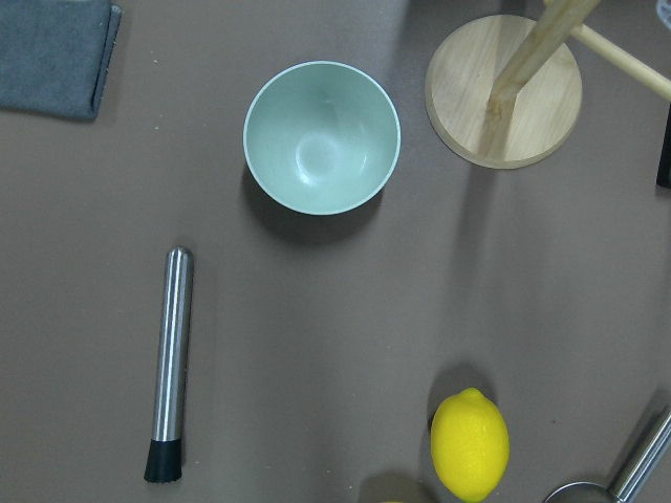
the point at (x=59, y=410) depth value: 44.9 cm
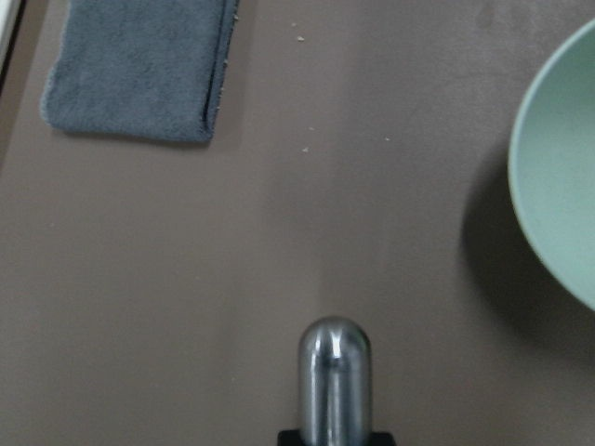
the point at (x=402, y=209) depth value: 23.5 cm
